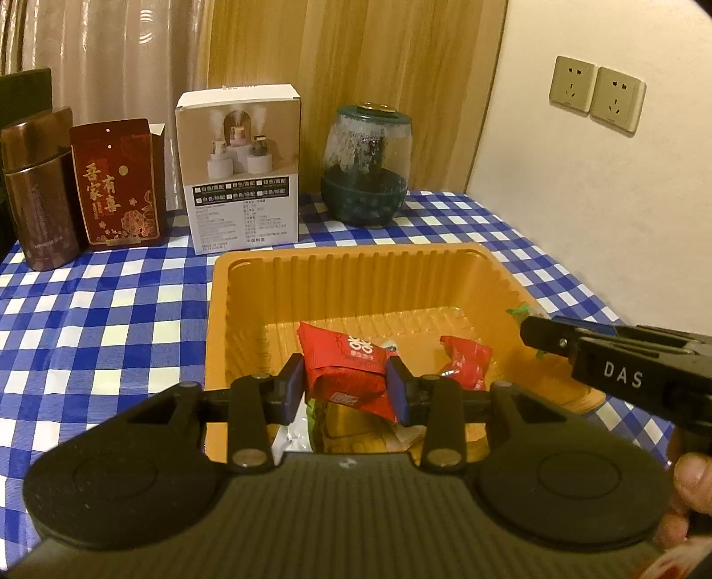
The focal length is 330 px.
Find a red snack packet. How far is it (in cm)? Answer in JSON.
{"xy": [345, 366], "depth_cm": 14.3}
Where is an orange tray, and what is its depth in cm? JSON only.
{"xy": [406, 294], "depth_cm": 32.7}
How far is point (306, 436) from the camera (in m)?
0.184
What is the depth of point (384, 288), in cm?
31.8
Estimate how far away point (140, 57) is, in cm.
82.4
